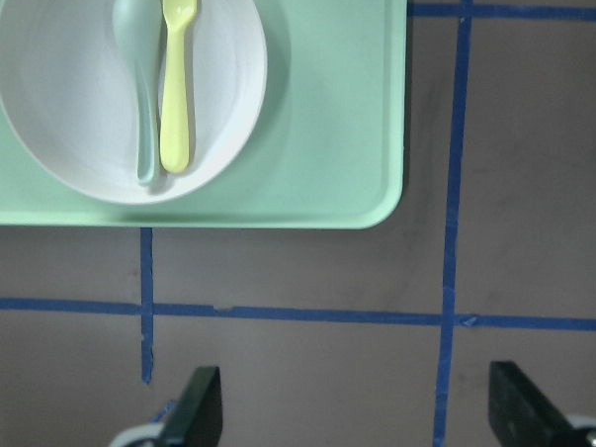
Prompt: From the jaws, how far left or right is the plate at (66, 90)?
Response: 20.8 centimeters left.

Prompt: Horizontal alignment with the spoon requires moving which way, left or right?
Response: Left.

Prompt: For the next grasp on the light-green tray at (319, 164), shift left or shift right?
Response: Left.

Prompt: Up or down in my own frame, to aim at the spoon?
Response: Up.

Prompt: In the wrist cam, what up/down offset separates the end effector's pointing axis from the plate at (66, 90)?
Response: 13.0 centimeters up.

Prompt: Gripper vs the light-green tray in the camera picture: move up or move down to point straight at it?
Response: Up.

Prompt: From the fingertips, how far forward (along the gripper axis) is the light-green tray?
Response: Approx. 20.6 centimeters.

